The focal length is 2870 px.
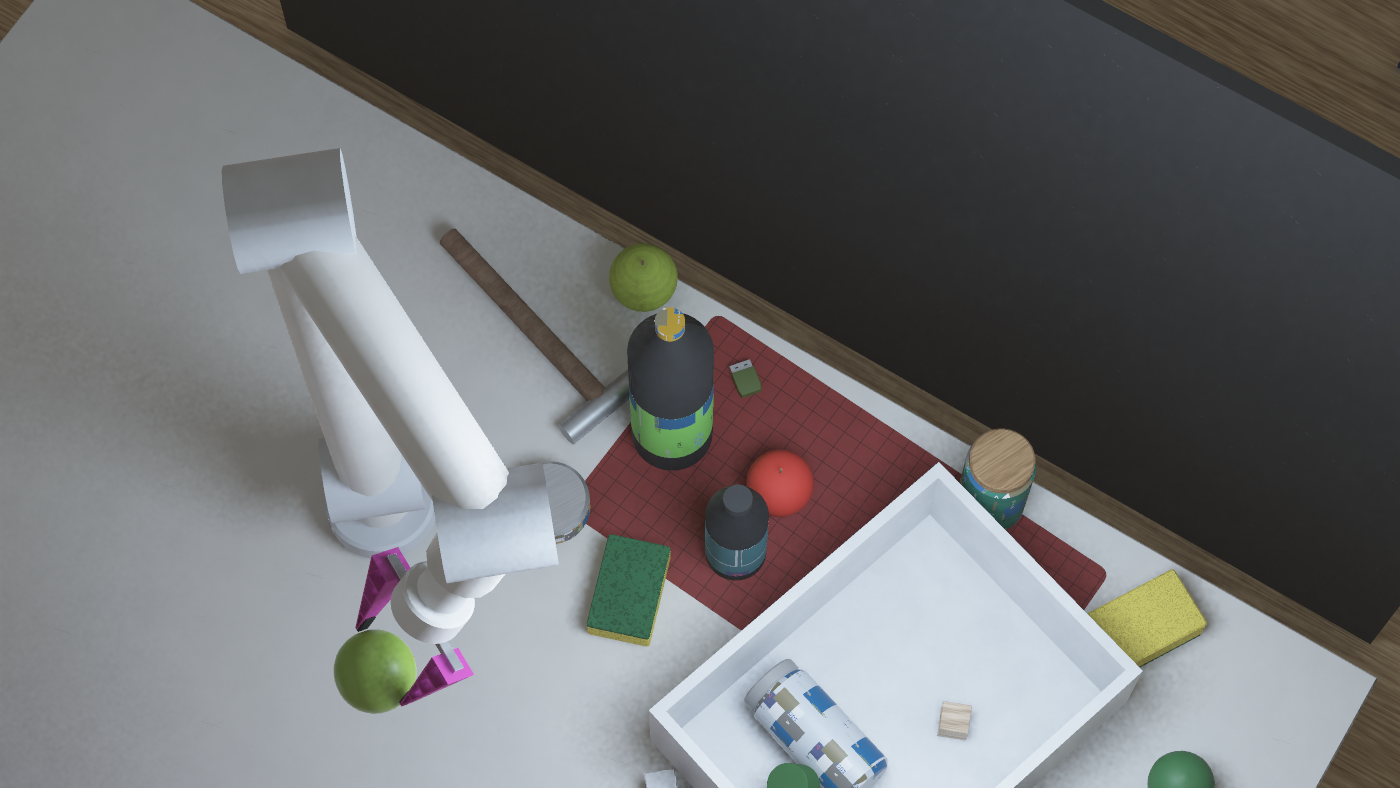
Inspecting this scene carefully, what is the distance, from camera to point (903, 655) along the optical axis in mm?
3022

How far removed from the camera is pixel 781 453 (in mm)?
3045

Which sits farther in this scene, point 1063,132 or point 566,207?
point 566,207

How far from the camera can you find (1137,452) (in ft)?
11.866

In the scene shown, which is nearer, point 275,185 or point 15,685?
point 275,185

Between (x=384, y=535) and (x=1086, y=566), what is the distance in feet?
2.453

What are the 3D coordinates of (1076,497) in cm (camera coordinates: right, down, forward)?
(49.7, 13.7, 378.9)

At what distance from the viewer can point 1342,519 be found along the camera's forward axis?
344.0 cm

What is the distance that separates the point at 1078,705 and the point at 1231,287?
1.592 ft

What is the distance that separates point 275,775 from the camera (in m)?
2.977

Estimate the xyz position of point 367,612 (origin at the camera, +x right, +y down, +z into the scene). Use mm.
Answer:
(-305, 201, 2634)

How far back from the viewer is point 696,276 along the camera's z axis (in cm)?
390.5

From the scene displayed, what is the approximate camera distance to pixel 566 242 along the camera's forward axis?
3.199 metres

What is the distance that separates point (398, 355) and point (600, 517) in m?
0.725

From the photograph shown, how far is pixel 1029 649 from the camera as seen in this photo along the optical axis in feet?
9.924

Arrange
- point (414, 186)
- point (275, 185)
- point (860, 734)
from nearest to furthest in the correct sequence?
1. point (275, 185)
2. point (860, 734)
3. point (414, 186)

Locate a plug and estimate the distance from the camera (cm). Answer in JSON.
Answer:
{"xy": [745, 378], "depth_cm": 312.9}

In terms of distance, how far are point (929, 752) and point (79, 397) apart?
998 millimetres
